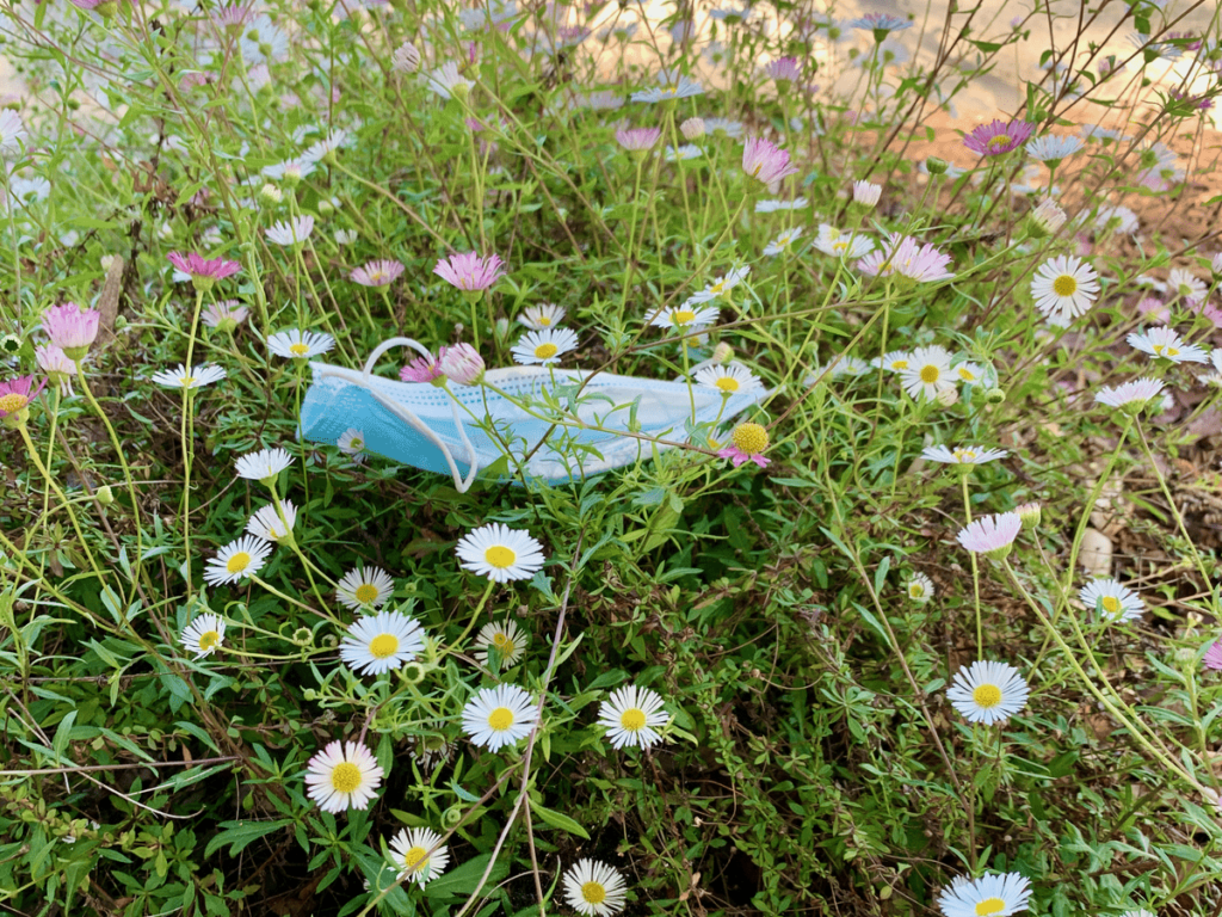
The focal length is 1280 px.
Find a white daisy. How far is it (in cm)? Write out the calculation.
Pixel: (500, 553)
Opposite edges: (457, 547), (543, 559)
Apparent size = sqrt((543 - 457)^2 + (559 - 547)^2) = 87 px
Real size: about 2.5 cm
Distance from the camera = focal length * real size / apparent size = 1280 * 2.5 / 87 = 36.8 cm
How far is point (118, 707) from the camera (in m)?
0.406
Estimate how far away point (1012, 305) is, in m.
0.537
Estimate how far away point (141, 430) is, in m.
0.474
